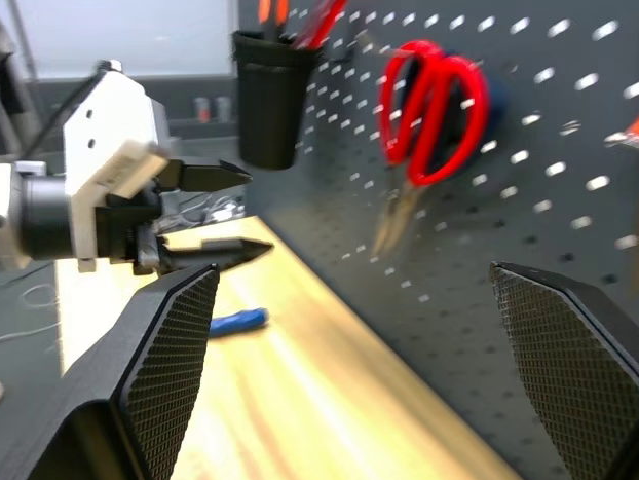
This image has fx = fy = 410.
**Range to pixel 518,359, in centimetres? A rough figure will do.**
9 cm

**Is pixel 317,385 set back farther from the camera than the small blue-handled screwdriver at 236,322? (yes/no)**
no

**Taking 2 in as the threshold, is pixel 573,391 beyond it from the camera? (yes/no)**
yes

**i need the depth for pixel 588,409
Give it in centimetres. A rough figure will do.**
7 cm

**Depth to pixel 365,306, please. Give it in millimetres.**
463 mm

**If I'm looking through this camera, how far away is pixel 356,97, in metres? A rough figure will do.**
0.38 m

